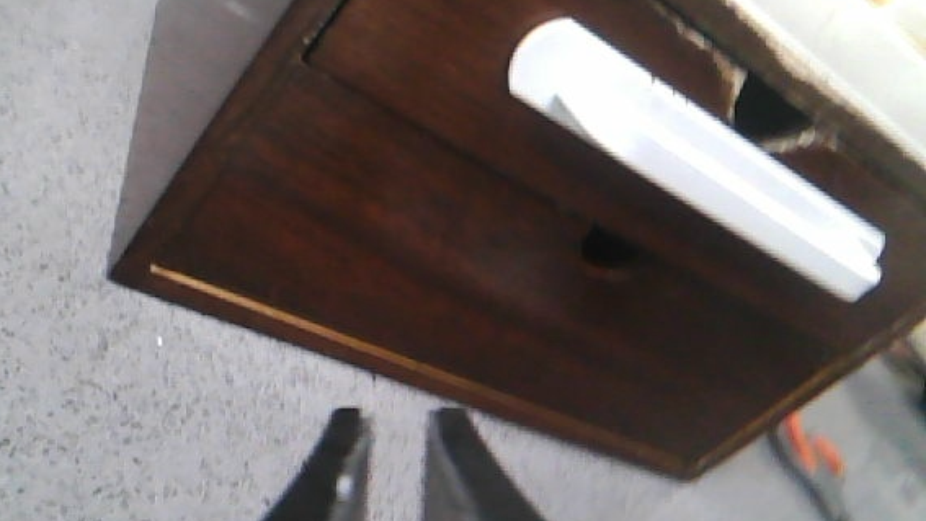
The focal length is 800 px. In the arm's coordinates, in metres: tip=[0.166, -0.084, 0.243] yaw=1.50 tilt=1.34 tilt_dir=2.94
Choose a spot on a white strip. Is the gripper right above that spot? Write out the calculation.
White strip: pixel (698, 157)
Going straight down, the gripper lands: below the image
Offset right in the image: about 0.119 m
Offset up in the image: about 0.178 m
Image right, in the arm's axes = (cos(yaw), sin(yaw)) = (cos(1.50), sin(1.50)) = (0.071, 0.997)
Image up, in the arm's axes = (-sin(yaw), cos(yaw)) = (-0.997, 0.071)
Move = offset right * image right + offset up * image up = 0.119 * (0.071, 0.997) + 0.178 * (-0.997, 0.071) = (-0.169, 0.131) m
New position = tip + move = (0.166, -0.084) + (-0.169, 0.131) = (-0.003, 0.047) m
Length of the move = sqrt((-0.169)^2 + 0.131^2) = 0.214 m
Lined up (within 0.02 m)? 0.214 >= 0.02, so no
